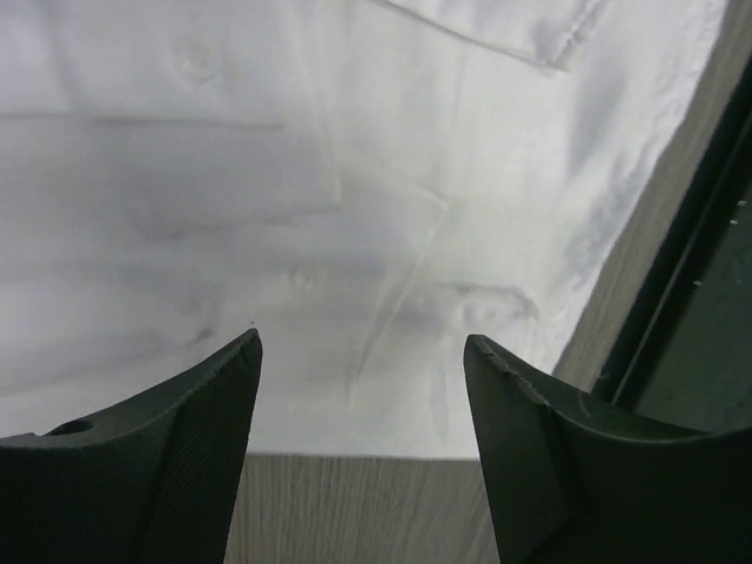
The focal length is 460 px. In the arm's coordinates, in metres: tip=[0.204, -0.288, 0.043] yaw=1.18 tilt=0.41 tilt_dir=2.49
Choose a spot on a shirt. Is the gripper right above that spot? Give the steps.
Shirt: at (354, 200)
Where the gripper would land: (357, 291)
Gap right in the image ≈ -0.001 m
Gap up in the image ≈ 0.037 m
Image right, in the arm's axes = (cos(yaw), sin(yaw)) = (cos(1.18), sin(1.18)) = (0.381, 0.925)
Image up, in the arm's axes = (-sin(yaw), cos(yaw)) = (-0.925, 0.381)
Move = gap right × image right + gap up × image up = -0.001 × (0.381, 0.925) + 0.037 × (-0.925, 0.381) = (-0.035, 0.013) m
Goal = tip + move = (0.204, -0.288) + (-0.035, 0.013) = (0.169, -0.275) m
Length of the move = √((-0.035)² + 0.013²) = 0.037 m
Lined up (within 0.02 m)? 0.037 ≥ 0.02, so no
